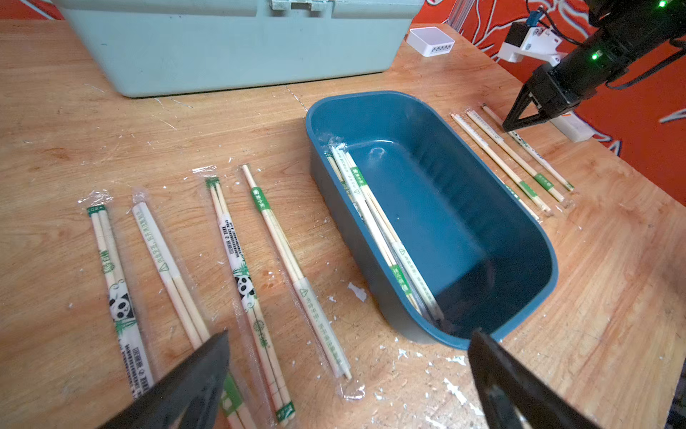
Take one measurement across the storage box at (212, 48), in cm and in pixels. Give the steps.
Physical size ≈ 38.3 cm
Edges: (87, 48), (397, 48)
Size in the image = 397 - 87 = 310 px
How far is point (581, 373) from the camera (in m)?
0.22
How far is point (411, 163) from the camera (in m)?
0.32
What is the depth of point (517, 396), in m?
0.06
